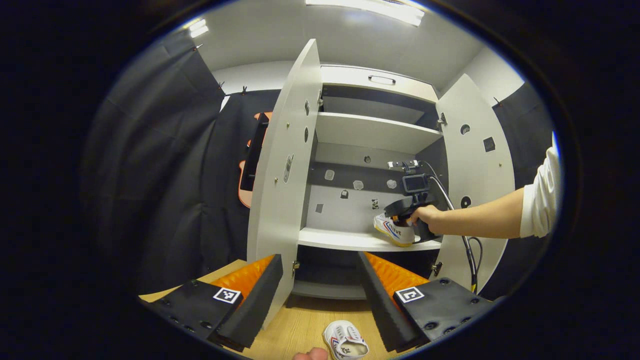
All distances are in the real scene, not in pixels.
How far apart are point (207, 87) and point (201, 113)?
27.0 centimetres

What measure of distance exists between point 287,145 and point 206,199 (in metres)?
0.910

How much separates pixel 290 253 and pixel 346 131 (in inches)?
20.12

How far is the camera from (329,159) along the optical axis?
710 millimetres

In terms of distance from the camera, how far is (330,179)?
2.302 feet

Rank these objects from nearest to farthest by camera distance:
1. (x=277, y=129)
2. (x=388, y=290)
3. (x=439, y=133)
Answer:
1. (x=388, y=290)
2. (x=277, y=129)
3. (x=439, y=133)

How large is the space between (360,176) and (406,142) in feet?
0.872

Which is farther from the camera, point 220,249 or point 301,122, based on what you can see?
point 220,249

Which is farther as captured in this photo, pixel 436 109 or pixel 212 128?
pixel 212 128

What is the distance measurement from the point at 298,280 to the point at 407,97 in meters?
0.876

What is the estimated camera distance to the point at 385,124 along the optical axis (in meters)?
0.483

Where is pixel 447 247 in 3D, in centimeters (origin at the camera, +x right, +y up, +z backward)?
(39.2, -22.5, -33.1)

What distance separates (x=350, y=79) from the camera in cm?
48.7

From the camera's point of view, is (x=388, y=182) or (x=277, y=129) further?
(x=388, y=182)

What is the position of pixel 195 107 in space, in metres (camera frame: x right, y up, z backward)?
(-0.855, 0.589, -0.737)

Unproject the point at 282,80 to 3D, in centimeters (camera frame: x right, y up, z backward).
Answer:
(-33.8, 106.7, -116.6)

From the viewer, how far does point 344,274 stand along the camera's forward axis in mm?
531

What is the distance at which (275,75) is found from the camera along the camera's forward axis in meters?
1.175

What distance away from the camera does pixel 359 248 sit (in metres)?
0.408

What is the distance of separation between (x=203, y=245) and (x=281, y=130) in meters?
1.053

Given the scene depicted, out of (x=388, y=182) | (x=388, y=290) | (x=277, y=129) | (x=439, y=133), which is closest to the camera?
(x=388, y=290)

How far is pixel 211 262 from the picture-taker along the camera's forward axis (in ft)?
2.555

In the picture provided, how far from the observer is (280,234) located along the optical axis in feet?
0.858
